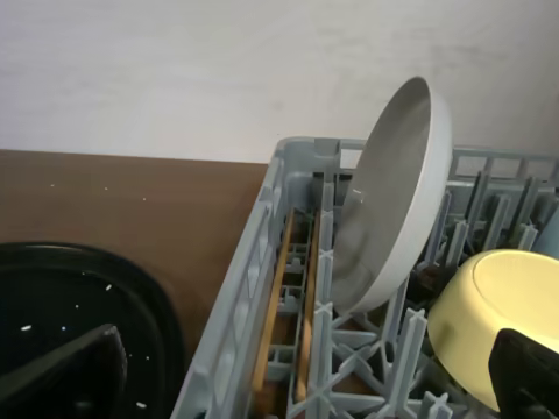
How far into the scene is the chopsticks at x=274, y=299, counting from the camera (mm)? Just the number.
329
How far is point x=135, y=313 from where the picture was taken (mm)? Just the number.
338
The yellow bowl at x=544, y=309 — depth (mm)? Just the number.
209
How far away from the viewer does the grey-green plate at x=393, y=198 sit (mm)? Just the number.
299
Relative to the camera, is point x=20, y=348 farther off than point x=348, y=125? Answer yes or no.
No.
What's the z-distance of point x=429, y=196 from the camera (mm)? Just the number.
207
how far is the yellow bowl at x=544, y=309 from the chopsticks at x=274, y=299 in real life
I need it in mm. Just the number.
199
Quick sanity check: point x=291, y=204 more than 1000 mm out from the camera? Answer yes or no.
No.
